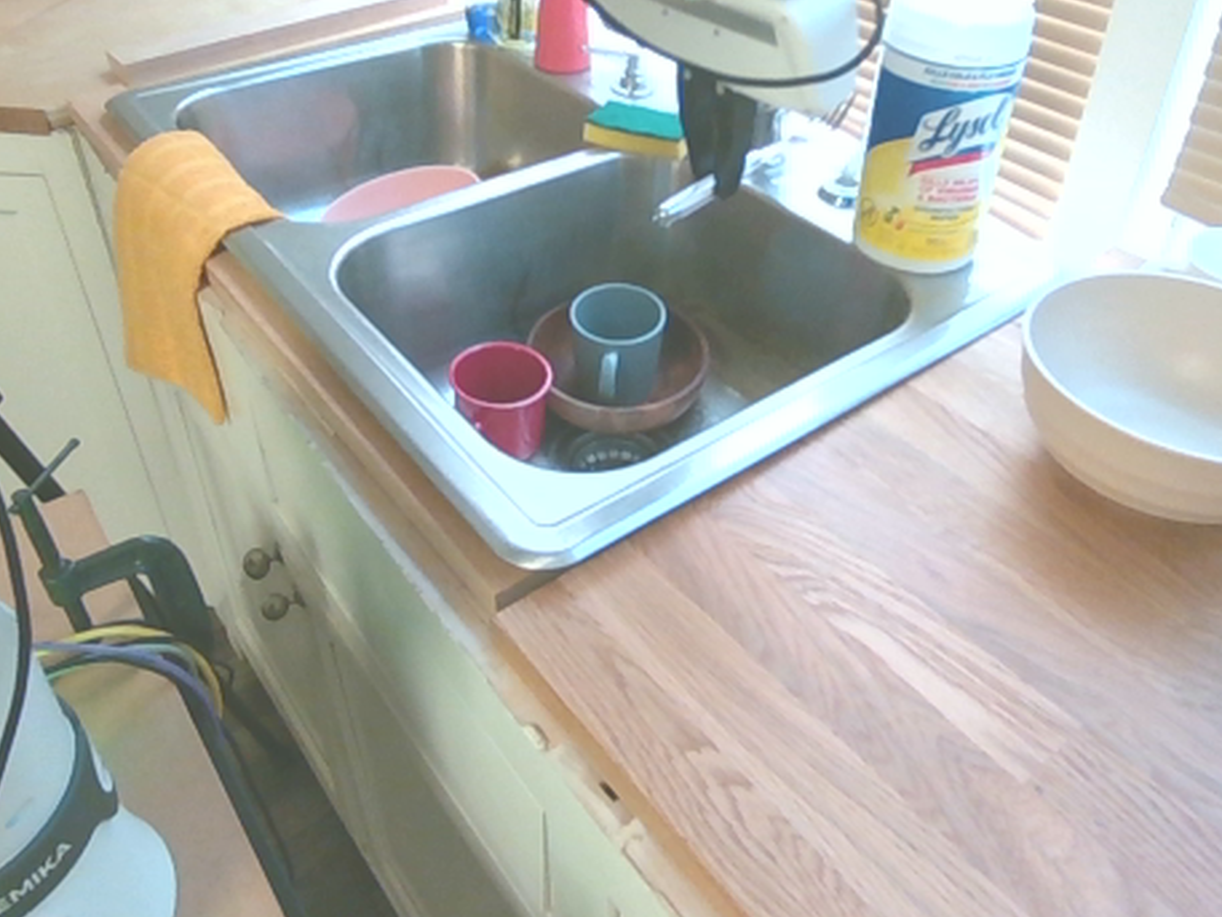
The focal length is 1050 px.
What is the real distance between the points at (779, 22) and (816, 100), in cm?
4.6
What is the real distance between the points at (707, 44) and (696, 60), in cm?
1.8
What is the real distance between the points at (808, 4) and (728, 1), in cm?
6.2
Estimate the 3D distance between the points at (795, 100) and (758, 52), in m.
0.035
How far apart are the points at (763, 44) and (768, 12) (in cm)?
1.9
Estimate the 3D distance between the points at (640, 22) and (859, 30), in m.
0.151
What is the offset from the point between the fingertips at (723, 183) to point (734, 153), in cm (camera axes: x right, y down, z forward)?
0.3, -1.5, -3.1
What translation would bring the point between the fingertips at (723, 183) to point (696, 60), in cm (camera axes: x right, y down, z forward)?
-2.6, -6.3, -7.6
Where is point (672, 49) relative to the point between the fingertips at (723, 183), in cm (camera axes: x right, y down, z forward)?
-4.0, -7.4, -6.3
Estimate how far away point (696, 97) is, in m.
0.668
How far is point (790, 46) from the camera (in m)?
0.565
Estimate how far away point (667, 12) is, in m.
0.634
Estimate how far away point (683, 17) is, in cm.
62.5
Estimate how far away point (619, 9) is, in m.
0.672
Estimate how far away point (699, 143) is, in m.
0.691
